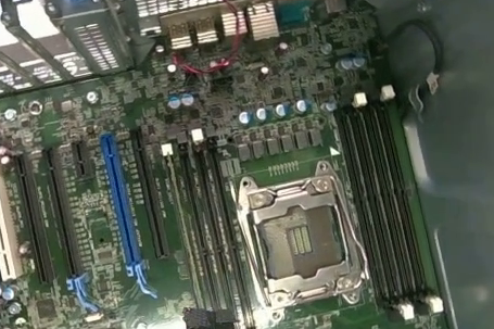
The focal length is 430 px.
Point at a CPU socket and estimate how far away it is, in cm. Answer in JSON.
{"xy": [306, 256], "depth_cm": 29.8}
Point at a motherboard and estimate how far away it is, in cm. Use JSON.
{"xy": [152, 192], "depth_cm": 29.3}
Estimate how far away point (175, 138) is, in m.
0.297
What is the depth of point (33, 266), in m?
0.296
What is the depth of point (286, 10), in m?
0.294
